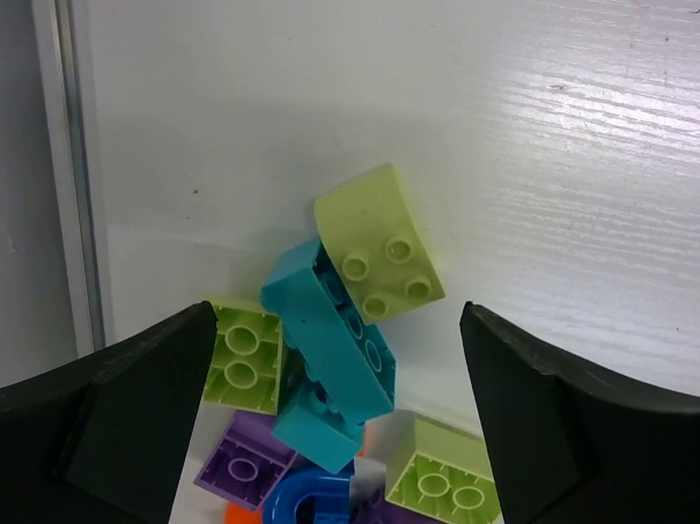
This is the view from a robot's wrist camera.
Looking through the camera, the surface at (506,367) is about 105 millimeters away.
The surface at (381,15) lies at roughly 143 millimeters from the camera.
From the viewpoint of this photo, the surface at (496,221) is 164 millimeters away.
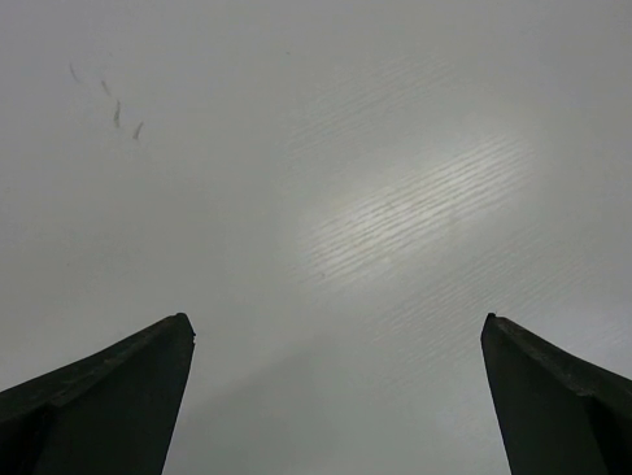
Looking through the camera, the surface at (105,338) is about 345 millimeters away.
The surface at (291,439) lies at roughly 347 millimeters from the camera.
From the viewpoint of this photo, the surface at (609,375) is 88 millimeters away.
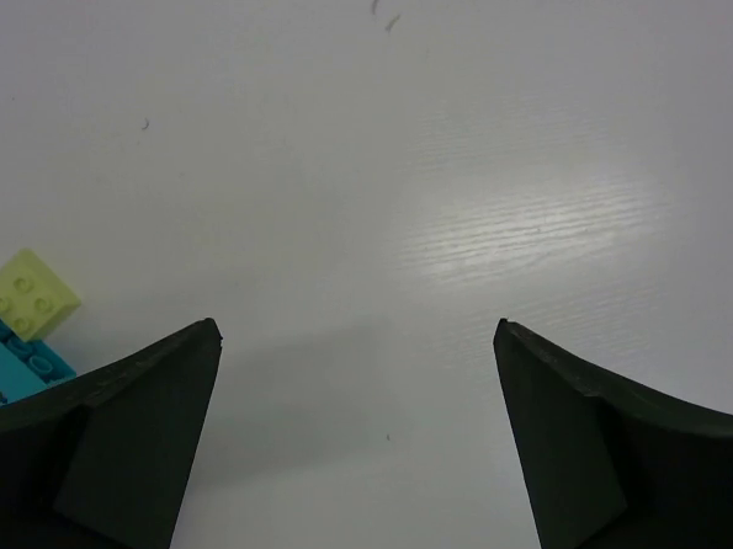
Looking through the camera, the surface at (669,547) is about 66 millimeters away.
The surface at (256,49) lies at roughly 300 millimeters from the camera.
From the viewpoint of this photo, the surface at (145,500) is 104 millimeters away.
